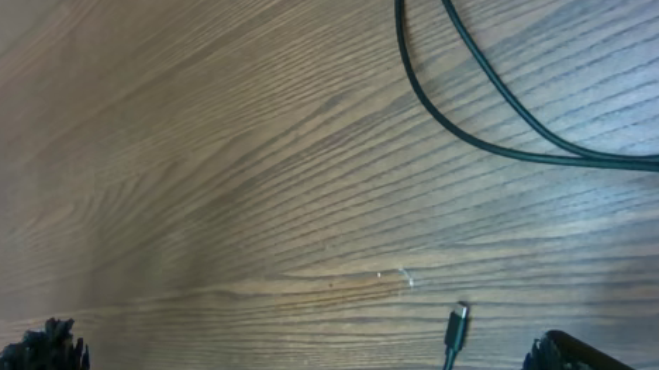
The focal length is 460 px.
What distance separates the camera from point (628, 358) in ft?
0.773

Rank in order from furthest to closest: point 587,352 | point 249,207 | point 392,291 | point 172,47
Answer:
1. point 172,47
2. point 249,207
3. point 392,291
4. point 587,352

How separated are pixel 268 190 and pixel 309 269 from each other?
0.072 m

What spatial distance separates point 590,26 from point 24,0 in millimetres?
605

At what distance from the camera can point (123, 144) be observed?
1.553 ft

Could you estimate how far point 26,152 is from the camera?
1.933 ft

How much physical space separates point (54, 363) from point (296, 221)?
0.269 metres

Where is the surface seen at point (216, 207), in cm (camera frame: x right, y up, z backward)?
(-9.9, -2.0, -39.6)

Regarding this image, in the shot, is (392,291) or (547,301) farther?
(392,291)

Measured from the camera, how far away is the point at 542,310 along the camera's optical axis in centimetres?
25.8

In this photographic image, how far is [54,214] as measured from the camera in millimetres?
541

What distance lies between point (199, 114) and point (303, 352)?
0.741 ft

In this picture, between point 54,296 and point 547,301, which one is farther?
point 54,296

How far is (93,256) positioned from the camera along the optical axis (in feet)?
1.615

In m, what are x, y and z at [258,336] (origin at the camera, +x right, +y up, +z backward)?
(-0.057, -0.122, -0.363)

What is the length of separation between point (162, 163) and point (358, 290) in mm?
237

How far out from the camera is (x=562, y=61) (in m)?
0.259

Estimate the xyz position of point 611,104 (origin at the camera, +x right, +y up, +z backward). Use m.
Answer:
(0.149, 0.042, -0.246)

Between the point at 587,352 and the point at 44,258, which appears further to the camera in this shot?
the point at 44,258

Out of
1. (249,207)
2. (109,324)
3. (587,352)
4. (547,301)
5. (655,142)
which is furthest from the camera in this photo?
(109,324)

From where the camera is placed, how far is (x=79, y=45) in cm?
53.1

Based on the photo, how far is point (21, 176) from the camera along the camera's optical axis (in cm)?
59.1

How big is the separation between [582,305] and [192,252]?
306 millimetres
